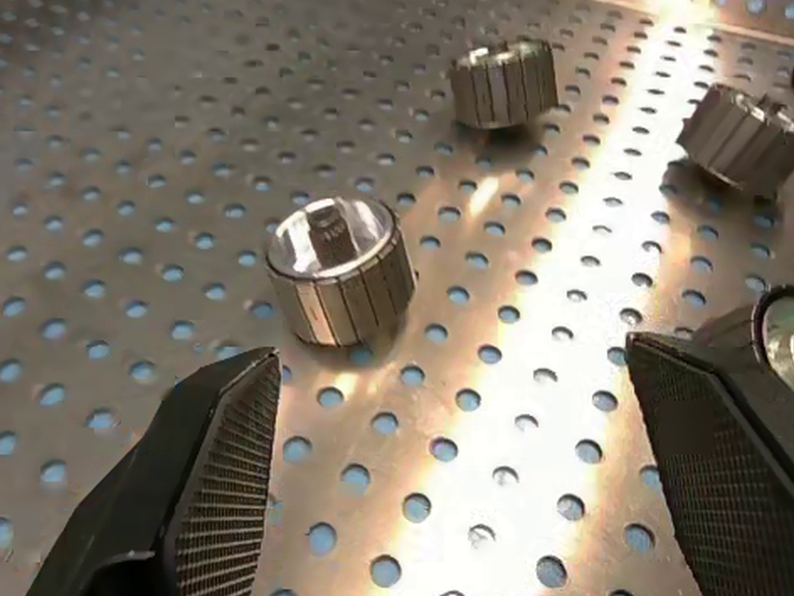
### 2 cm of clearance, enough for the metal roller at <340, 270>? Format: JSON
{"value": false}

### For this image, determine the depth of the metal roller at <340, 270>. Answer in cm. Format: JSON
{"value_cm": 19.3}

